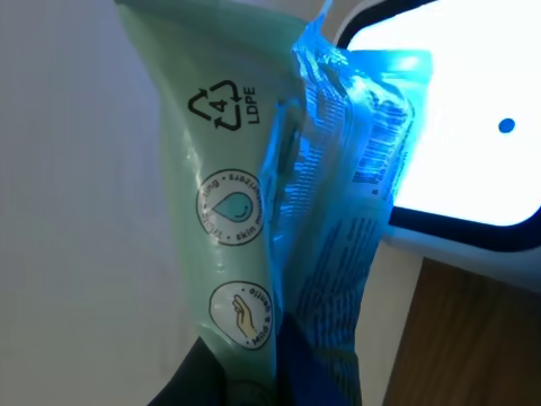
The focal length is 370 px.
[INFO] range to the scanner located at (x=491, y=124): 3.9in.
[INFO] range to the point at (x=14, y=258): 7.9in.
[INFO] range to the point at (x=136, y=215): 8.0in.
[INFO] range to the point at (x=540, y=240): 3.5in.
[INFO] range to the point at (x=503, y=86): 3.8in.
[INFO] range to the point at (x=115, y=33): 6.8in.
